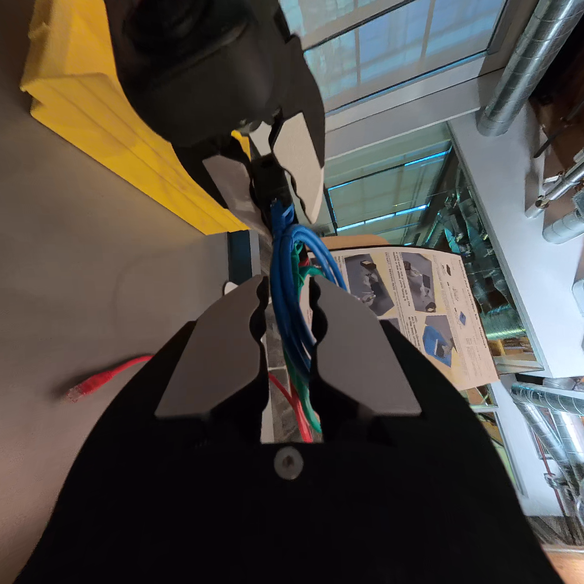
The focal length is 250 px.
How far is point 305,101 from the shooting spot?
149mm

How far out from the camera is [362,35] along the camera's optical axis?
236.0cm

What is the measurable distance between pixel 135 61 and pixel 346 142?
362.6 cm

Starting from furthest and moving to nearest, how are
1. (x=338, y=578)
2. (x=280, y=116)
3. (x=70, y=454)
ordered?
1. (x=70, y=454)
2. (x=280, y=116)
3. (x=338, y=578)

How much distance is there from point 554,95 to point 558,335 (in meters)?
2.579

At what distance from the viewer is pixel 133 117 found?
0.233m

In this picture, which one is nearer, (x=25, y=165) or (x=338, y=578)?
(x=338, y=578)

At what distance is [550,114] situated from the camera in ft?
8.509

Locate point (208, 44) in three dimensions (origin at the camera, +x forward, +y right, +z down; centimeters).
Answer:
(6.0, -2.0, -6.0)

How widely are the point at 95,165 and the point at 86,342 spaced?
0.202 m

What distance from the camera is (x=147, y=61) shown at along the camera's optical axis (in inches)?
2.48

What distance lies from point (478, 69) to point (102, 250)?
4109 mm

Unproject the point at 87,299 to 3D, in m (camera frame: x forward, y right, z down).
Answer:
(0.248, -0.207, 0.008)

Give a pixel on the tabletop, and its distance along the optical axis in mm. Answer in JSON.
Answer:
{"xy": [79, 284], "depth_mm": 243}

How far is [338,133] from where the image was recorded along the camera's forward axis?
3.170m

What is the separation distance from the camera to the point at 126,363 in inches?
10.58

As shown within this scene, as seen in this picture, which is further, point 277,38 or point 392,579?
point 277,38

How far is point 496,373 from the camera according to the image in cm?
51.8
